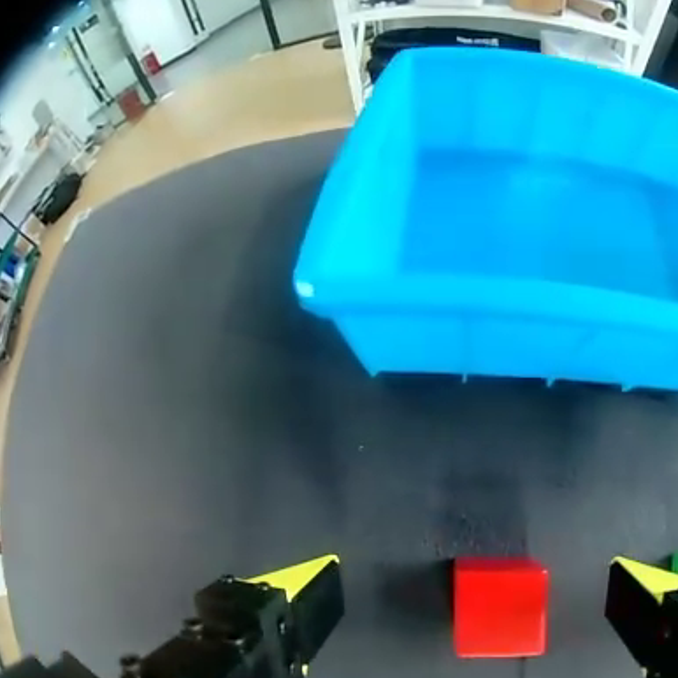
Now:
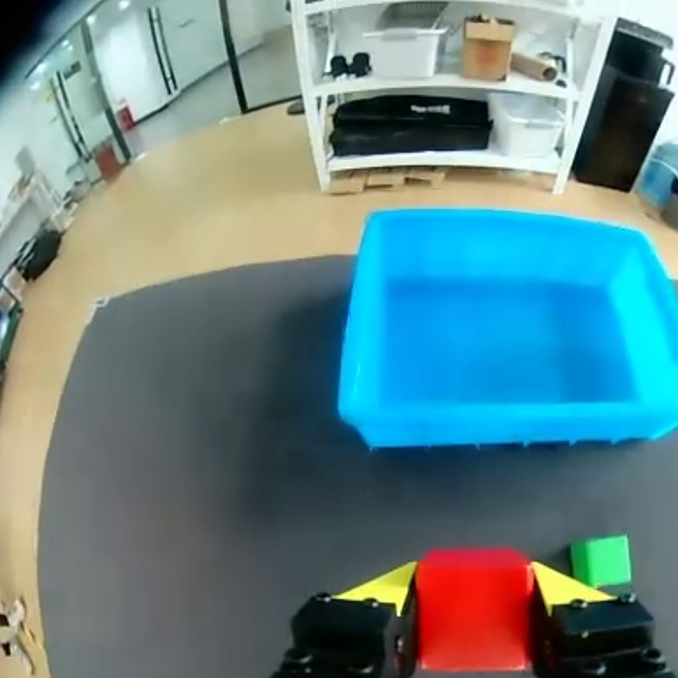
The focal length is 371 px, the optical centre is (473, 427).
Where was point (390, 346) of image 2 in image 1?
[419, 225]
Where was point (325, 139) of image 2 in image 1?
[362, 67]
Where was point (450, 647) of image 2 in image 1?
moved
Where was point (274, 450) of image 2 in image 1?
[233, 372]
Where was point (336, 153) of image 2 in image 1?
[374, 80]
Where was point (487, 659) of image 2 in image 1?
moved
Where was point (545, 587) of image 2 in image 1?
on the gripper
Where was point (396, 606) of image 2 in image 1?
on the gripper
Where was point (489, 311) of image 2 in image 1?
[566, 194]
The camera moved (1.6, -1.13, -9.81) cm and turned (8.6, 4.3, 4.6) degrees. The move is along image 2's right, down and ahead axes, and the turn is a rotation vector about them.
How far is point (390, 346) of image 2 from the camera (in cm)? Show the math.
Same point in image 1: (419, 225)
Lens distortion: too large to triangulate
Depth by eye: about 27.2 cm
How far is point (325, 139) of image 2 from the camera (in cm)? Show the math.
Same point in image 1: (362, 67)
Lens distortion: too large to triangulate
Depth by eye: about 116.0 cm
